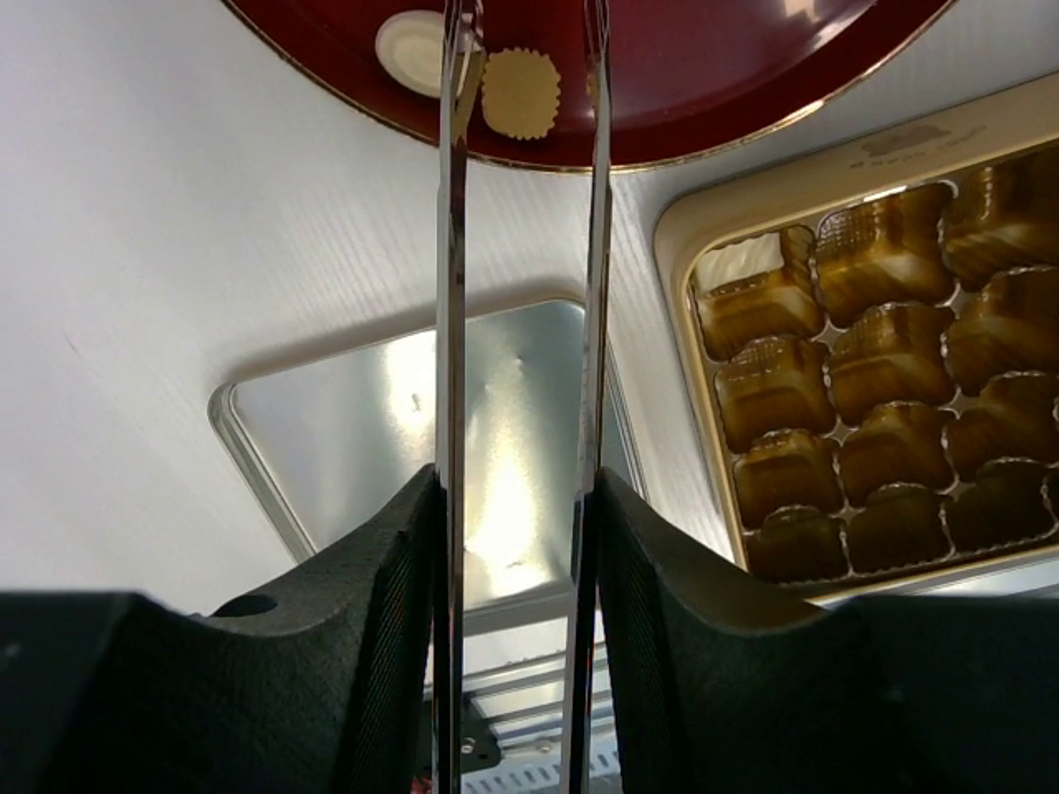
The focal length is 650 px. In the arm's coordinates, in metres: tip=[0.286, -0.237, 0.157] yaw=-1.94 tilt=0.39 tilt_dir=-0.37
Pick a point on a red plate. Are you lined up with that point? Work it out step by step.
Red plate: at (707, 73)
Where the gripper would land: (519, 286)
Gap right in the picture ≈ 0.067 m
Gap up in the picture ≈ 0.082 m
Picture right, in the arm's axes = (cos(yaw), sin(yaw)) = (cos(-1.94), sin(-1.94)) = (-0.361, -0.933)
Picture up, in the arm's axes = (-sin(yaw), cos(yaw)) = (0.933, -0.361)
Move = gap right × picture right + gap up × picture up = 0.067 × (-0.361, -0.933) + 0.082 × (0.933, -0.361) = (0.052, -0.092) m
Target = tip + move = (0.286, -0.237) + (0.052, -0.092) = (0.338, -0.329) m
Distance to move = √(0.052² + (-0.092)²) = 0.106 m
Lined up (within 0.02 m)? 0.106 ≥ 0.02, so no
